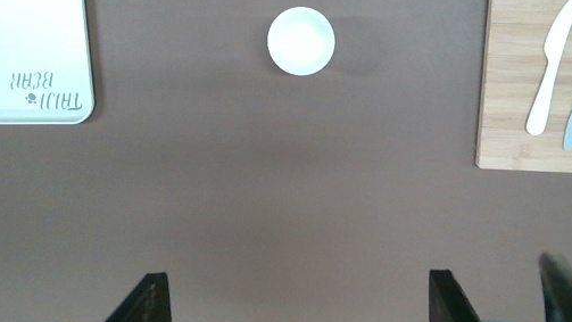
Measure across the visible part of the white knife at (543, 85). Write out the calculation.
True size ≈ 16.6 cm
Opposite edges: (531, 133), (567, 1)
Size in pixels = √((567 - 531)² + (133 - 1)²) = 137 px
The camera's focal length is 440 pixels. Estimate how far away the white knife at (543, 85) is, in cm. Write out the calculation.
Distance = focal length · true size / size in pixels = 440 · 16.6 / 137 = 53.3 cm
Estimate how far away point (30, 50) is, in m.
0.603
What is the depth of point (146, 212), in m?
0.632
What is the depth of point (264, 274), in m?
0.633
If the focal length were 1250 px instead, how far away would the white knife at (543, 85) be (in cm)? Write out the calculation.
Distance = focal length · true size / size in pixels = 1250 · 16.6 / 137 = 151.5 cm
